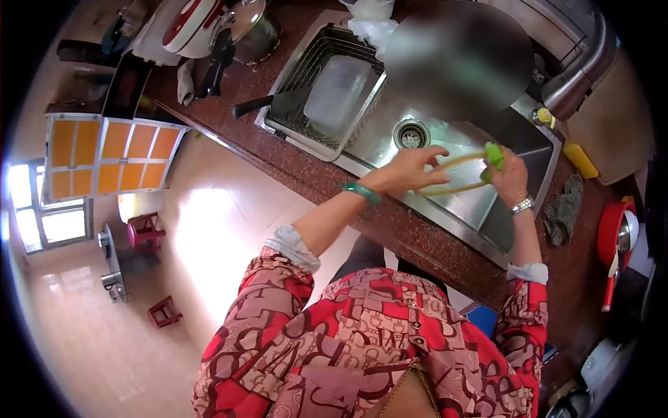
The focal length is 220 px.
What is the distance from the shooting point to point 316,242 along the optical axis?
32.7cm

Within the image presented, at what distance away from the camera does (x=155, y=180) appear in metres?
1.544

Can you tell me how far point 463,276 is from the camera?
393 mm

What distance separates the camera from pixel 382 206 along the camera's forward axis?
0.437 metres

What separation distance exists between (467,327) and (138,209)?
2697 mm

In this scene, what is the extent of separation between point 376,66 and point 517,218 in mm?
482

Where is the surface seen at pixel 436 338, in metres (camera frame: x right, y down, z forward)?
(0.116, 0.148, 0.193)

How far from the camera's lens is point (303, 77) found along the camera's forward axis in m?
0.508

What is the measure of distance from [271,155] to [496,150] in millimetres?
486

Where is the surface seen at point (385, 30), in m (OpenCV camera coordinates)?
(0.100, -0.352, 0.305)

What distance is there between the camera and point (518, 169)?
25.4cm

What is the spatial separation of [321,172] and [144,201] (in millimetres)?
2331

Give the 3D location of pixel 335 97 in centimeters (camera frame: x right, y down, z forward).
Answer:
(0.0, -26.2, 46.0)

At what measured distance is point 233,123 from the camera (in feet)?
1.734

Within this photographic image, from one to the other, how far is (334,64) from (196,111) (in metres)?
0.503

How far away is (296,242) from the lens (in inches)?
11.28

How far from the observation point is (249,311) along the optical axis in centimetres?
19.0

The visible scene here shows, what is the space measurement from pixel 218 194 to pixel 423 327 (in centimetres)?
173.0
